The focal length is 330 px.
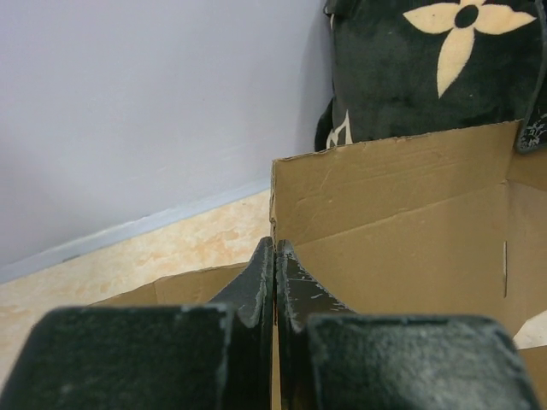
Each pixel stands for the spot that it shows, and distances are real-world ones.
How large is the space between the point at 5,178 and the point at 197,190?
0.283m

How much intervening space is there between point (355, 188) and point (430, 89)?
324 millimetres

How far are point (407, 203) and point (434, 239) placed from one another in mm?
57

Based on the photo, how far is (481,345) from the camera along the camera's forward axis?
0.032 meters

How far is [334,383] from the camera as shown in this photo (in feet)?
0.098

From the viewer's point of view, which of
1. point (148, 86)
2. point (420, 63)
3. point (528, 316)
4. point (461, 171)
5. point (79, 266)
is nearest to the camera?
point (461, 171)

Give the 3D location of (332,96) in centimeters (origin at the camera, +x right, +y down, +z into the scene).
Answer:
(10.4, -20.8, 63.7)

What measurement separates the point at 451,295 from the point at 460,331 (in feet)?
1.084

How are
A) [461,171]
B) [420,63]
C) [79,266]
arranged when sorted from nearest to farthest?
[461,171], [420,63], [79,266]

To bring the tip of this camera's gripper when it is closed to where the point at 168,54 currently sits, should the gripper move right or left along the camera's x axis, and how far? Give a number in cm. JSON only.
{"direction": "left", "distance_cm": 15.7}

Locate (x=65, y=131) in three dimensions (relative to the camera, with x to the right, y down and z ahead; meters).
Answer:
(-0.304, -0.106, 0.472)

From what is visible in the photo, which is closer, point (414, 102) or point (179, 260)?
point (414, 102)

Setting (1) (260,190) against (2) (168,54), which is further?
(1) (260,190)

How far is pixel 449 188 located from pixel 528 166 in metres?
0.086

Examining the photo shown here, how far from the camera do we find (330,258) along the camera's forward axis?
222mm

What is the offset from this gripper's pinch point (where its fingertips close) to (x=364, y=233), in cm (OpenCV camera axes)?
(5.9, 0.0, 8.3)

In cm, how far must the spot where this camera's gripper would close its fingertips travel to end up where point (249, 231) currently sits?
41.3

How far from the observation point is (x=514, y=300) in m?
0.383

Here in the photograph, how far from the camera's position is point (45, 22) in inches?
15.74

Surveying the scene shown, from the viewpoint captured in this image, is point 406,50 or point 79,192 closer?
point 406,50

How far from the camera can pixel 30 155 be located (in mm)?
471

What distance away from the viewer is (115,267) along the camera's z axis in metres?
0.521

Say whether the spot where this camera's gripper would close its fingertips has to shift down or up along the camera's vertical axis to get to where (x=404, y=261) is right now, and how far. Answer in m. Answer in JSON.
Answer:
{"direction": "down", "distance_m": 0.026}

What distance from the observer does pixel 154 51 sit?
0.467 metres

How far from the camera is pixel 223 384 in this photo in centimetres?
3.2

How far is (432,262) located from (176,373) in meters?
0.295

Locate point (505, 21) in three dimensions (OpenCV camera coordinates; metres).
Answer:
(0.291, -0.235, 0.422)
